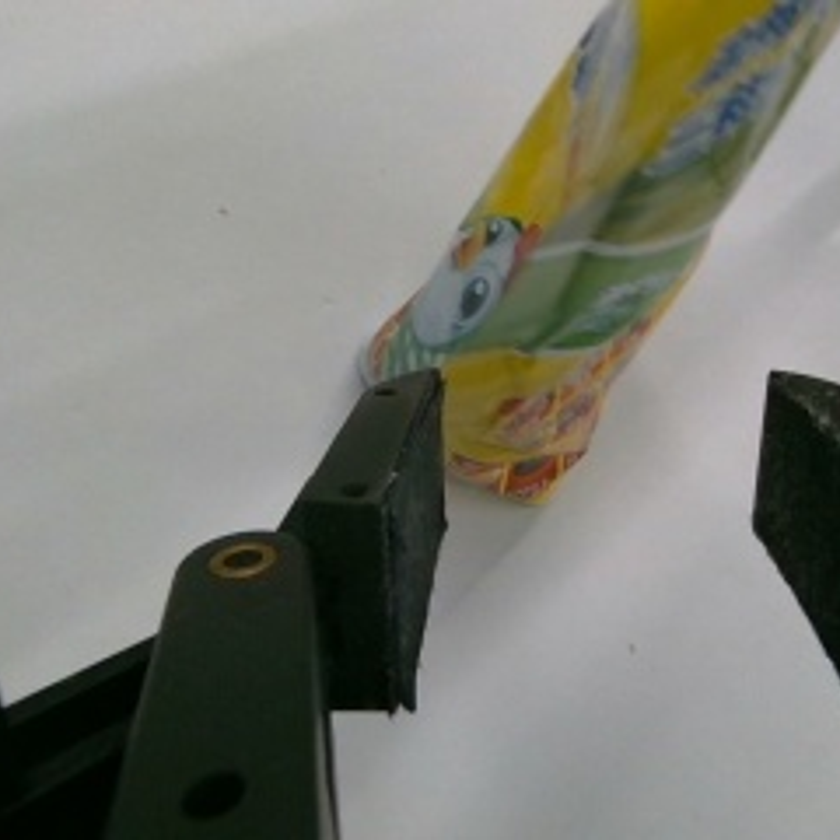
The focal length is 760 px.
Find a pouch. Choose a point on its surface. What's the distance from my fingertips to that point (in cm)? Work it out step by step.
Where the fingertips would meet: pixel (596, 433), depth ≈ 11.2 cm
Pouch: pixel (589, 246), depth ≈ 15.3 cm
Ahead = object depth - fingertip depth = 15.3 - 11.2 = 4.1 cm
Right of the fingertips ≈ 0.2 cm
Down from the fingertips ≈ -3.7 cm
Distance = √(ahead² + right² + down²) = √(4.1² + 0.2² + (-3.7)²) = 5.5 cm
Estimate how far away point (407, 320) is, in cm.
19.0
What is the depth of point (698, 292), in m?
0.28
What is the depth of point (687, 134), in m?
0.14
